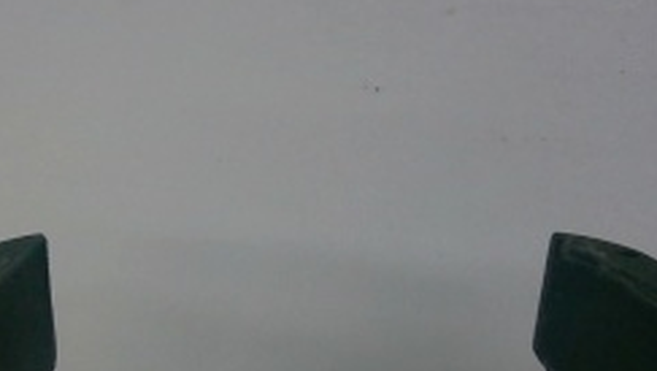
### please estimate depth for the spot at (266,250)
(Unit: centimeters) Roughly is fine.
18

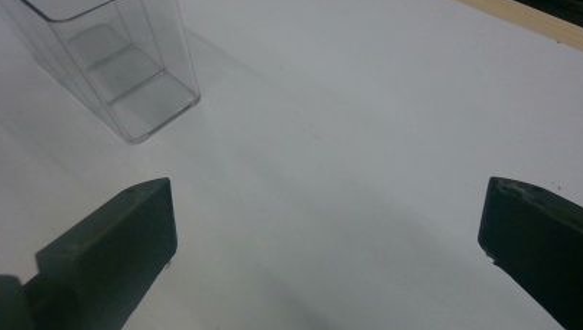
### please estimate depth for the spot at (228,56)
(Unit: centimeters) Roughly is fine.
26

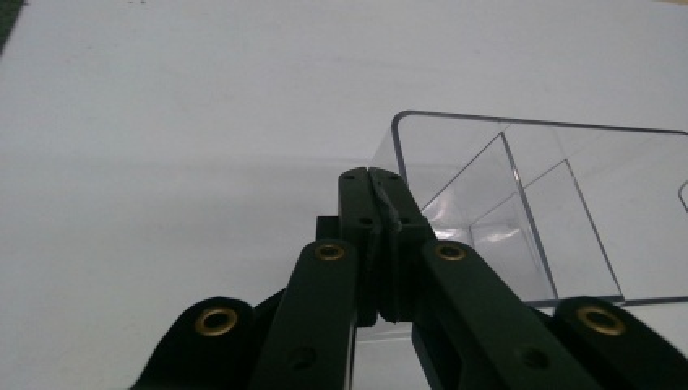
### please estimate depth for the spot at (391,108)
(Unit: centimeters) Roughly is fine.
24

